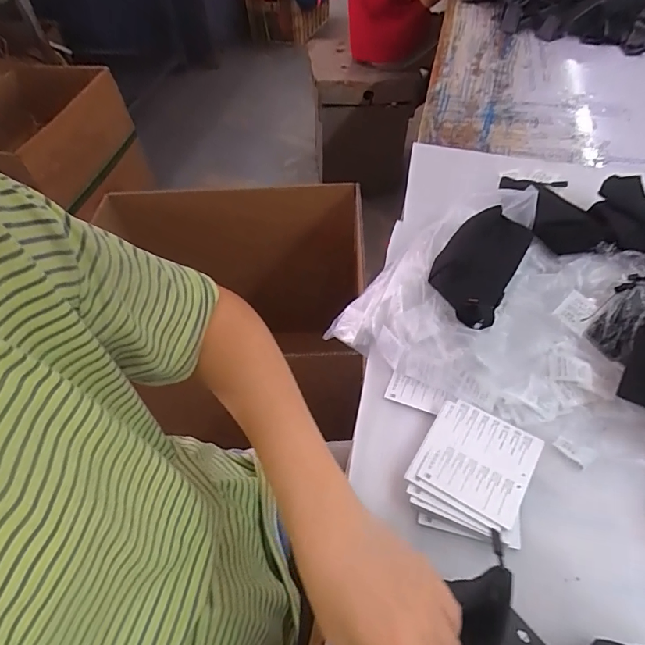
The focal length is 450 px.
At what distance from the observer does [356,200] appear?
106.6 cm

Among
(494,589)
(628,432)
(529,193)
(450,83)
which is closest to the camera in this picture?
(494,589)

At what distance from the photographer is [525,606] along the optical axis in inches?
14.70

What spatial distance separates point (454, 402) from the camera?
0.475 metres

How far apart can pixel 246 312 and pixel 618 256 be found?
46.2cm

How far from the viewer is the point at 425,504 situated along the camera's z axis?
41.2 centimetres

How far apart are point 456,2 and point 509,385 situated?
1379 millimetres

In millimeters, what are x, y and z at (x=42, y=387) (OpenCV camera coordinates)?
(-146, 34, 234)

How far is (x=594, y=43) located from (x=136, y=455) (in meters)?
1.329

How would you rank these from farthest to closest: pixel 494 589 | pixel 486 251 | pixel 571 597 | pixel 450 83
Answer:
pixel 450 83 → pixel 486 251 → pixel 571 597 → pixel 494 589

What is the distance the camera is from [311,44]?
1.803 metres

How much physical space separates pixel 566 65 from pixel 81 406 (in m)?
1.260

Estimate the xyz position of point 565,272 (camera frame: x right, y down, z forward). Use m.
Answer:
(0.304, -0.062, 0.559)

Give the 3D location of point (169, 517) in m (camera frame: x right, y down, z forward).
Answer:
(-0.103, 0.130, 0.299)

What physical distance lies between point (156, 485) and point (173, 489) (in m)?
0.016

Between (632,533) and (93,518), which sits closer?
(93,518)

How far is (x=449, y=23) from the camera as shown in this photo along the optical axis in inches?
46.49

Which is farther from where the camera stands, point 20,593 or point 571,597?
point 571,597

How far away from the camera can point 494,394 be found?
48.0cm

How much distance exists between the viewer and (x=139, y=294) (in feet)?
1.006

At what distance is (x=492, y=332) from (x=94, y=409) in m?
0.377

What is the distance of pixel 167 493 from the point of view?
303 mm

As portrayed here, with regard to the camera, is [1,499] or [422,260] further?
[422,260]
